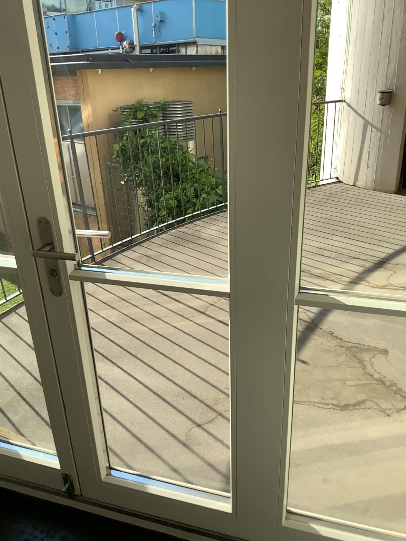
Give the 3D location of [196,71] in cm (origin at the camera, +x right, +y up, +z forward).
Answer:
(-6, 171, 390)

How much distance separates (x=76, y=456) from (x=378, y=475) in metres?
1.14

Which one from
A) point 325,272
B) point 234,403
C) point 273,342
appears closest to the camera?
point 273,342

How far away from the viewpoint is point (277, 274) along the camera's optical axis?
106 centimetres

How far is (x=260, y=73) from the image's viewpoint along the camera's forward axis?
90 cm

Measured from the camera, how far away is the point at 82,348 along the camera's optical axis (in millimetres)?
1356

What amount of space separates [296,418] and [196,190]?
2610 mm

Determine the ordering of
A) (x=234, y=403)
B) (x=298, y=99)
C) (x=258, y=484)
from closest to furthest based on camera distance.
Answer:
(x=298, y=99)
(x=234, y=403)
(x=258, y=484)

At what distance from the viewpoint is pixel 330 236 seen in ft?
7.62

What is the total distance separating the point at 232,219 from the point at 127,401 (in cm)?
142

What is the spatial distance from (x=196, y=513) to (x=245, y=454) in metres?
0.33

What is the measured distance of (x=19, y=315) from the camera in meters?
2.26

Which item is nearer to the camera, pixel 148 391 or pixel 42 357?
pixel 42 357

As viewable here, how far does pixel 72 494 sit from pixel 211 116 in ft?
11.0

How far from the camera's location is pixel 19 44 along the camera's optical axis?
103cm

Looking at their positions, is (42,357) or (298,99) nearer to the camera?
(298,99)

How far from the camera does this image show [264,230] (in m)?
1.02

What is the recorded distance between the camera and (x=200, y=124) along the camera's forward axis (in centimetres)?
409

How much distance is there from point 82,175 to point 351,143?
1543 millimetres

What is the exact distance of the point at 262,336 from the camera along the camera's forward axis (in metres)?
1.14

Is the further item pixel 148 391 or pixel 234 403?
pixel 148 391

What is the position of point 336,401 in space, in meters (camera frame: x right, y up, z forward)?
(0.62, -0.62, 2.12)

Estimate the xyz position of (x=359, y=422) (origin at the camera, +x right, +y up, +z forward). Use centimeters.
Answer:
(69, -68, 199)
